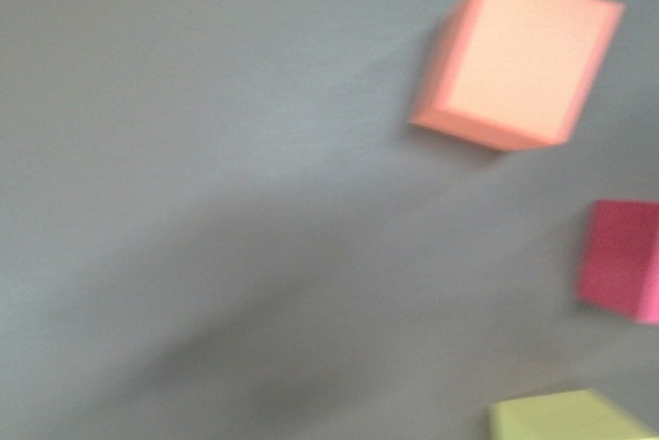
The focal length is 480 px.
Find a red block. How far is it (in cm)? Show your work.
Location: (629, 262)
Opposite edges: (625, 316), (630, 201)
Size in pixels = √((630 − 625)² + (316 − 201)²) = 115 px
True size ≈ 6.2 cm
Distance = focal length × true size ÷ size in pixels = 480 × 6.2 ÷ 115 = 25.9 cm
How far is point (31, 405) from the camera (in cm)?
32.1
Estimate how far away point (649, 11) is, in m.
0.265
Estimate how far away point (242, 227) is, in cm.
29.4
